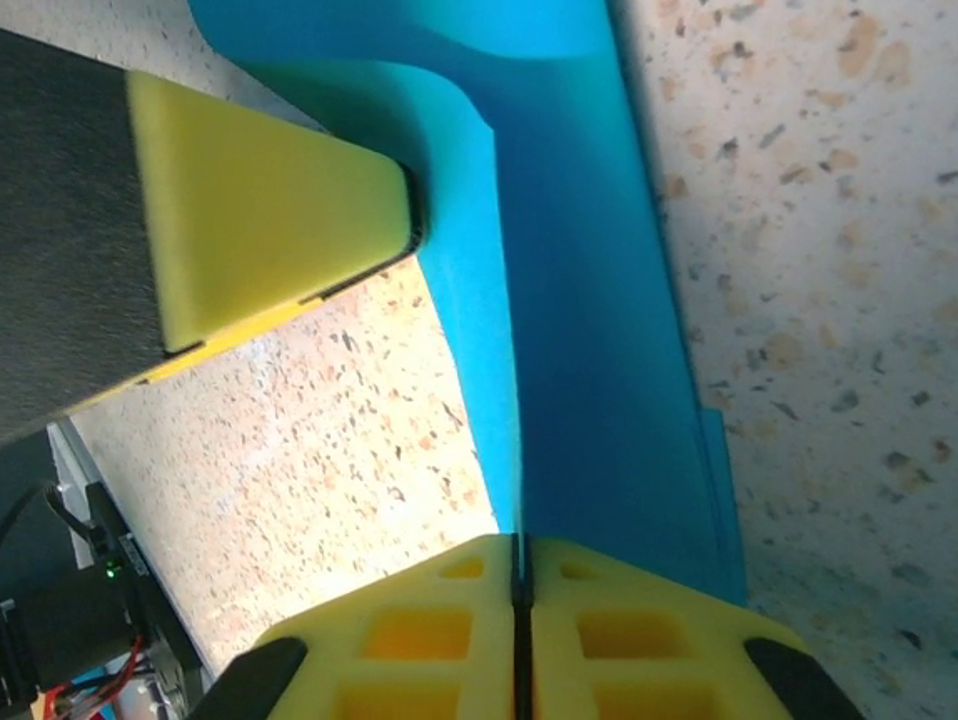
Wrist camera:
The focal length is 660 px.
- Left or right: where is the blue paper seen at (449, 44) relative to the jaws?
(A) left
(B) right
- A
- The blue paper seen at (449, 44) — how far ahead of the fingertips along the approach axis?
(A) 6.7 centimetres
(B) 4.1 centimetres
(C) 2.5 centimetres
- B
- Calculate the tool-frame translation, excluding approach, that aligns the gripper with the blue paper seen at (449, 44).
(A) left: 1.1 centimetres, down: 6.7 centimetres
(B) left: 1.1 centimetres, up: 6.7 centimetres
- B
